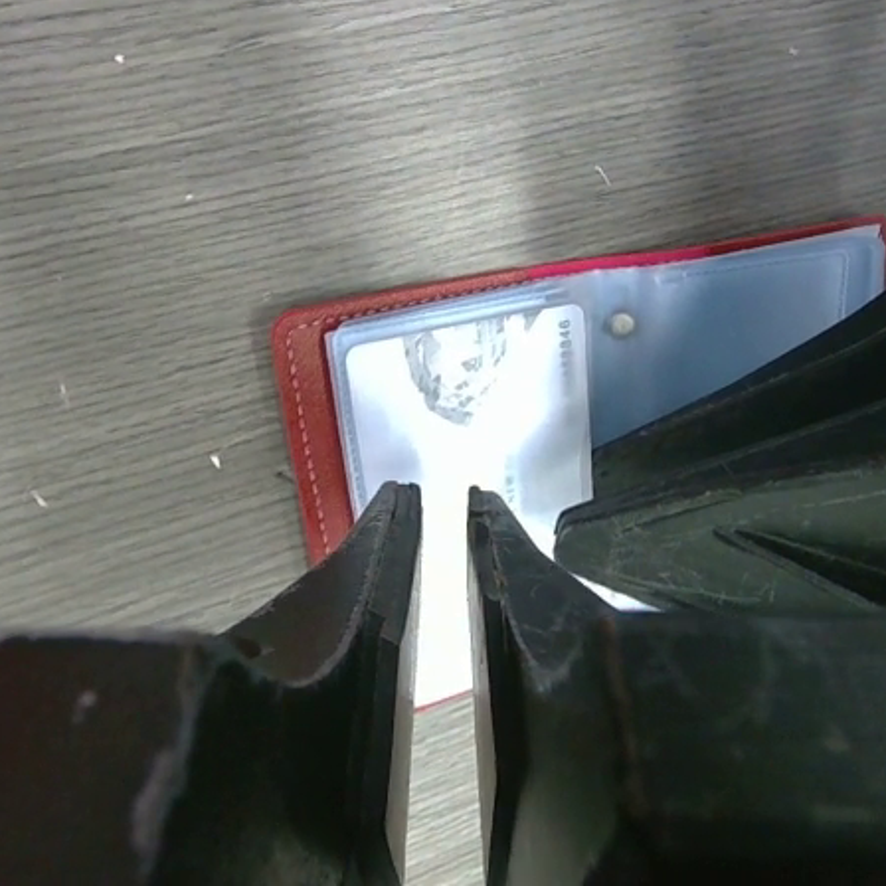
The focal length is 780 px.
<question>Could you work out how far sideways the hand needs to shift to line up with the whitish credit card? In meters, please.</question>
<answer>0.006m right.</answer>
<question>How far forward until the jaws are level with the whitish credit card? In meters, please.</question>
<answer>Approximately 0.031m.</answer>
